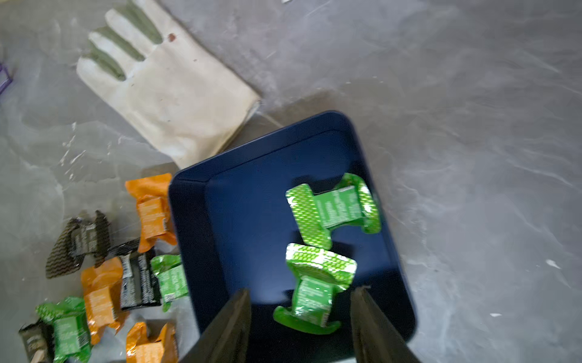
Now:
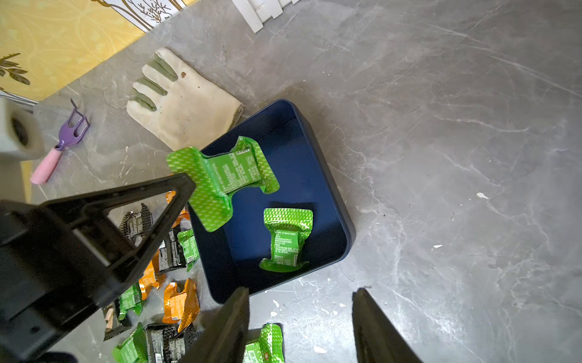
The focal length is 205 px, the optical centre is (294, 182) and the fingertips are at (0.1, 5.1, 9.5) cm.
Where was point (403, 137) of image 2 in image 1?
[469, 180]
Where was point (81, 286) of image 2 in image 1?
out of view
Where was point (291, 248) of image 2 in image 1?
[321, 303]
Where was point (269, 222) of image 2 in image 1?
[293, 262]
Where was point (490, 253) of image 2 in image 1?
[553, 329]
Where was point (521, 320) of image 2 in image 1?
out of view
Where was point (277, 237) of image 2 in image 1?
[304, 284]
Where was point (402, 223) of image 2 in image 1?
[456, 282]
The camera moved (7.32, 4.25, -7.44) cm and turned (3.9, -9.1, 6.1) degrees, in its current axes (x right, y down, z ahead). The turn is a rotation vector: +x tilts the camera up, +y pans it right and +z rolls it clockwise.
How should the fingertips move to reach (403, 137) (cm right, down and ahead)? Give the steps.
In image 1: (469, 180)
Lens distortion: small
Without the rotation = (469, 180) rotated by (-3.9, 9.1, -6.1) degrees = (534, 171)
Parallax in x = 534 − 403 = 131 px
Pixels from centre = 534 − 294 = 240 px
Depth = (focal length × move right − pixels from centre × move ahead) ÷ parallax = (205 × 7.32 − 240 × (-7.44)) ÷ 131 = (1500.6 − (-1785.6)) ÷ 131 = 3286.2 ÷ 131 = 25.1 cm
Right of the camera ≈ 13.4 cm
Down from the camera ≈ -5.1 cm
From the fingertips = (right, down, depth) − fingertips = (13.4, -5.1, 25.1) − (0.1, 5.1, 9.5) = (13.3, -10.2, 15.6) cm
If I closed now, would that point be between the fingertips? no
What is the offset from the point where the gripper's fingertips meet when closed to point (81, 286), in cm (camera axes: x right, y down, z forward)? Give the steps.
In image 1: out of view, so can't triangulate
Depth by eye ≈ 12.8 cm
Right of the camera ≈ -13.4 cm
Down from the camera ≈ 6.1 cm
From the fingertips = (right, down, depth) − fingertips = (-13.4, 6.1, 12.8) − (0.1, 5.1, 9.5) = (-13.5, 1.0, 3.3) cm
If I closed now, would that point be between the fingertips? no
